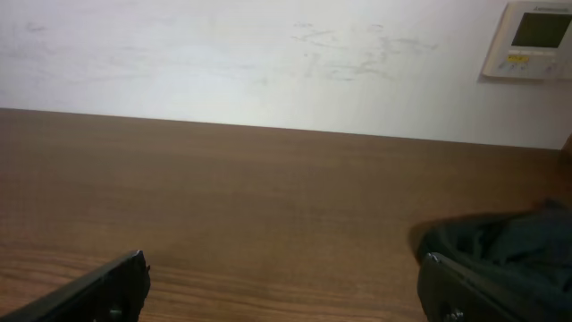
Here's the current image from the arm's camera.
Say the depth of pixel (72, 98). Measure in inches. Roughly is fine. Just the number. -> 25
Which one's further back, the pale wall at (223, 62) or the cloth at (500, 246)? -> pale wall
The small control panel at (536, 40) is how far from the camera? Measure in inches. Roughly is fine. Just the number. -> 20
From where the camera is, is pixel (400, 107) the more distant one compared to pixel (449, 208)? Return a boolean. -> True
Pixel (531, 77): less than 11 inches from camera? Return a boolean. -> False
